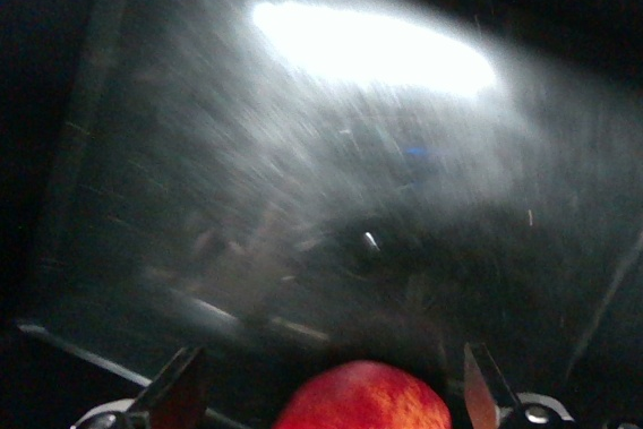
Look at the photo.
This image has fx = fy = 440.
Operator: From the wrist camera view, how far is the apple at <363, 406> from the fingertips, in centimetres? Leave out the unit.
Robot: 2.2
